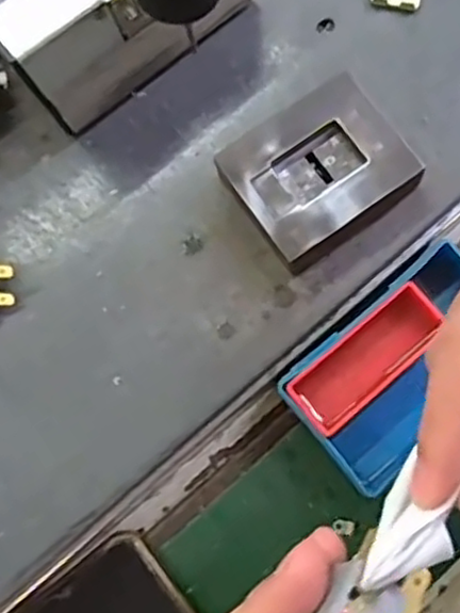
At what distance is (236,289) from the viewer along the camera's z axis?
362 mm

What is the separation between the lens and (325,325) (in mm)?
361

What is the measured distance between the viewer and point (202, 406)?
1.168 ft

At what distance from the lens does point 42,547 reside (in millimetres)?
351

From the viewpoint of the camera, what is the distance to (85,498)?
0.35m

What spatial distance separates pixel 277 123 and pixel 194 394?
136mm

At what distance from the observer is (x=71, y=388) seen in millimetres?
361

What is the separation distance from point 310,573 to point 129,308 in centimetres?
19.7

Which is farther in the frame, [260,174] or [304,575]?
[260,174]

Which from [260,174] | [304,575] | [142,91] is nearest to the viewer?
[304,575]

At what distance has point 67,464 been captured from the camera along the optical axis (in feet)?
1.17

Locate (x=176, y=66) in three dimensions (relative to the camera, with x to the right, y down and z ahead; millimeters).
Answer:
(-29, -129, 387)

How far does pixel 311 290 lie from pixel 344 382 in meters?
0.05

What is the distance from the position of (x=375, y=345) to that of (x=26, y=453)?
171 mm

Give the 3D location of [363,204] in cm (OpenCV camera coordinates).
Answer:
(6.3, -4.8, 33.8)

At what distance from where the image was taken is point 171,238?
14.57 inches

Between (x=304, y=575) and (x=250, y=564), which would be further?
(x=250, y=564)

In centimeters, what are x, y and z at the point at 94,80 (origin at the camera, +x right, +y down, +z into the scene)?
(-6.4, -10.8, 34.8)

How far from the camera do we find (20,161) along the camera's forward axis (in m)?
0.39

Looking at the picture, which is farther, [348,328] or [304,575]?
[348,328]

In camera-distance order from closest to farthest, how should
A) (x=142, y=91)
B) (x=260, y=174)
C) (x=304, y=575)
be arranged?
(x=304, y=575) → (x=260, y=174) → (x=142, y=91)

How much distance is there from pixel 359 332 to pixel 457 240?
77mm

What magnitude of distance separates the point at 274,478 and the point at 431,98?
213mm
